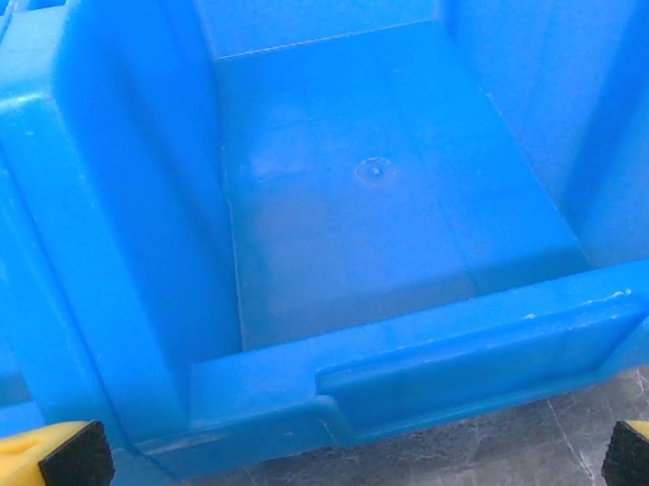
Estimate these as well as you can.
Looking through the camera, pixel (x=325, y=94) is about 0.26 m away.
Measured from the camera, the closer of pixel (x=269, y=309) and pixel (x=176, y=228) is pixel (x=176, y=228).
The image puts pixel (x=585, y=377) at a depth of 0.13 m.
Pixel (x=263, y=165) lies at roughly 0.23 m from the camera.
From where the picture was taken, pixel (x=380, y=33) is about 0.28 m away.
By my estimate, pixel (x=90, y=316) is 0.10 m from the camera.
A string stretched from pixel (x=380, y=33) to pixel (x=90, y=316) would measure 0.24 m.
